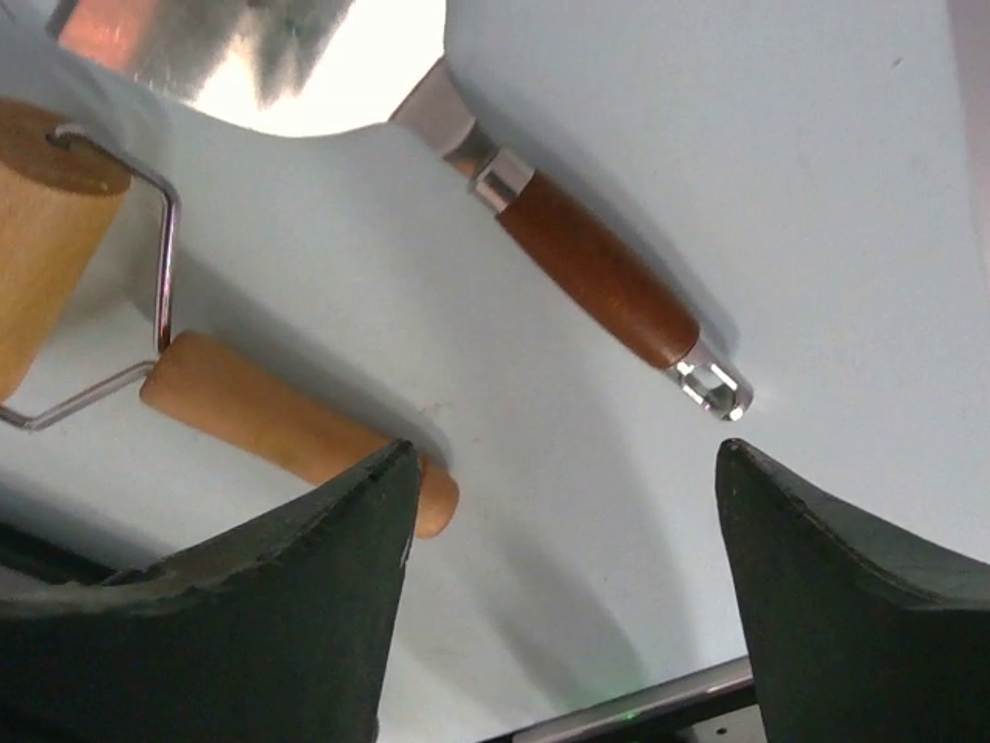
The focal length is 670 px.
Along the gripper's pointing direction, would the wooden roller seen at (22, 197) lie beyond a 3cm advance?
Yes.

how far is the wooden roller seen at (22, 197) off the gripper centerline, left or right, in centimeters?
Left by 14.1cm.

